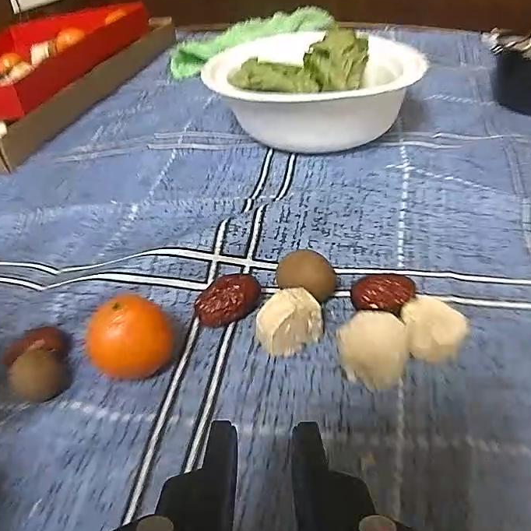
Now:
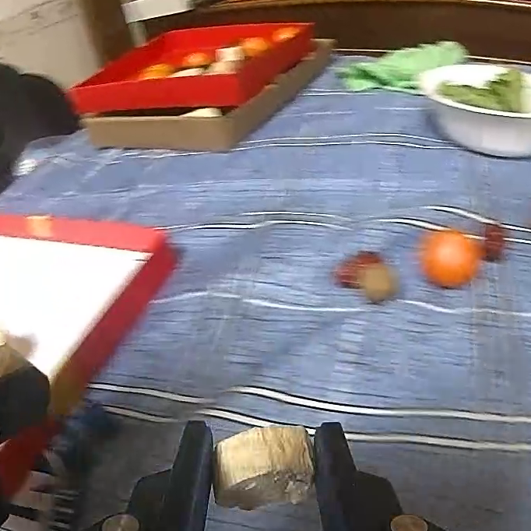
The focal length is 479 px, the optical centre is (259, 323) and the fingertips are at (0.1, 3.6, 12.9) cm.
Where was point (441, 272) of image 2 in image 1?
[107, 363]
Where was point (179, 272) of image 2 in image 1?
out of view
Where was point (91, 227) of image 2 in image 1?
out of view
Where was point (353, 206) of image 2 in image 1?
[78, 248]
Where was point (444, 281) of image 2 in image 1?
[114, 376]
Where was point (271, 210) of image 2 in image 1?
out of view
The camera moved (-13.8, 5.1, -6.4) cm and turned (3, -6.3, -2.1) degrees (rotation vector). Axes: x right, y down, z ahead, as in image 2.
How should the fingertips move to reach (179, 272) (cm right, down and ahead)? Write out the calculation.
Same point in image 1: out of view, so can't triangulate
Depth: about 31.4 cm
Right of the camera = (x - centre x) * depth / focal length = (179 - 259) * 31.4 / 479 = -5.2 cm
Down from the camera = (y - centre y) * depth / focal length = (272 - 323) * 31.4 / 479 = -3.3 cm
Offset = (right, down, depth) - fingertips = (-5.2, -3.3, 31.4) - (0.1, 3.6, 12.9) = (-5.3, -6.9, 18.5) cm
Would the fingertips close on that exact spot? no
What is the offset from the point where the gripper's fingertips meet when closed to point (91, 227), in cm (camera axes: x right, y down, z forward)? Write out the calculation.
Same point in image 1: out of view, so can't triangulate
Depth: about 33.4 cm
Right of the camera: about -12.4 cm
Down from the camera: about -7.1 cm
Offset = (right, down, depth) - fingertips = (-12.4, -7.1, 33.4) - (0.1, 3.6, 12.9) = (-12.5, -10.7, 20.5) cm
Would the fingertips close on that exact spot? no
